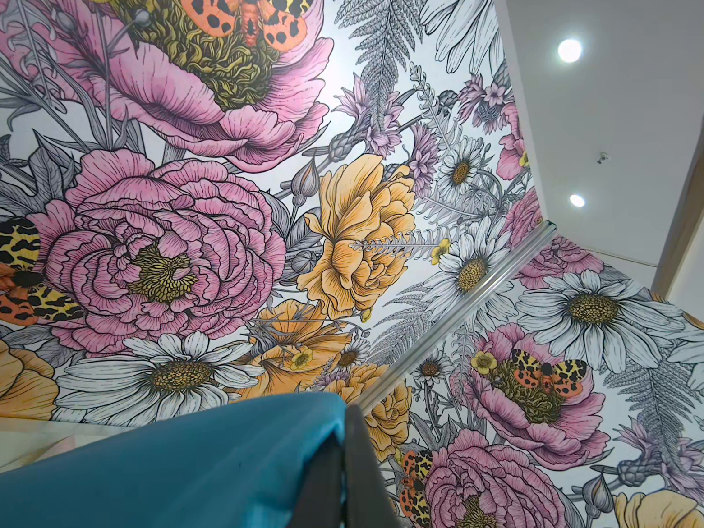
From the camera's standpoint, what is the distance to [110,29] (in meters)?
0.29

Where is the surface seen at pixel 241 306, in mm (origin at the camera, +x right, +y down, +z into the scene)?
(-207, 74, 561)

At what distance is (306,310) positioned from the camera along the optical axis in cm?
64.8

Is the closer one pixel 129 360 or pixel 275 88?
pixel 275 88

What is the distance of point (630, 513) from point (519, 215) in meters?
0.61

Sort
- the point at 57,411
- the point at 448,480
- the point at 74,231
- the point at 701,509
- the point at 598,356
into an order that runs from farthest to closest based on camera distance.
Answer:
the point at 448,480 → the point at 598,356 → the point at 701,509 → the point at 57,411 → the point at 74,231

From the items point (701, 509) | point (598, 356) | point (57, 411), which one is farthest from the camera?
point (598, 356)

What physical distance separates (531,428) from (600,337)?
258mm

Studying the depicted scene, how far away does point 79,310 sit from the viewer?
0.43 meters

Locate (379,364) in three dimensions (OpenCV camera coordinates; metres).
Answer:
(0.078, 0.278, 0.919)

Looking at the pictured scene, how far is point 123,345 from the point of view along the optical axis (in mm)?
489

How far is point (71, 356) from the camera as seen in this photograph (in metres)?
0.46

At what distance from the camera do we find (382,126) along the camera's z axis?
0.49 metres

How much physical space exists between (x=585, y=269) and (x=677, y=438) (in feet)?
1.17

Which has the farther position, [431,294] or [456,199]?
[431,294]

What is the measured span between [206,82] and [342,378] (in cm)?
73.7

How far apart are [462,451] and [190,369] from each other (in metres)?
0.68

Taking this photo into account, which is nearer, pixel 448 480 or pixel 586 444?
pixel 586 444

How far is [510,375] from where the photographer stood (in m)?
0.81

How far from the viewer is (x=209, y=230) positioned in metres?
0.45

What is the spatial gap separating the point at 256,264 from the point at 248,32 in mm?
316

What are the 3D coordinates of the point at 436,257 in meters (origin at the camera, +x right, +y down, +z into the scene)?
(0.206, -0.017, 0.757)

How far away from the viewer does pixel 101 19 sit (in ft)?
0.93
